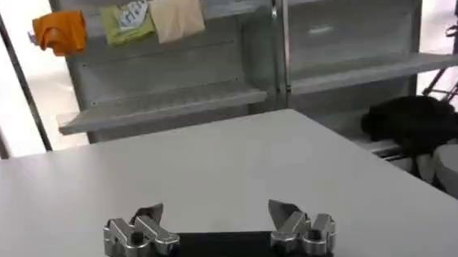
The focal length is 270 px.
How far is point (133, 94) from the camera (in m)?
1.489
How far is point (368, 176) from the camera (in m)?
0.338
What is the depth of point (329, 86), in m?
1.223
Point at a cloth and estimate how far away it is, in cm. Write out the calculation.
Location: (59, 27)
Endpoints: (35, 37), (85, 30)
Size in the image = sqrt((85 - 35)^2 + (37 - 30)^2) = 50 px
Physical size: about 19.4 cm
Distance from the camera = focal length * physical size / size in the image = 270 * 19.4 / 50 = 104.8 cm
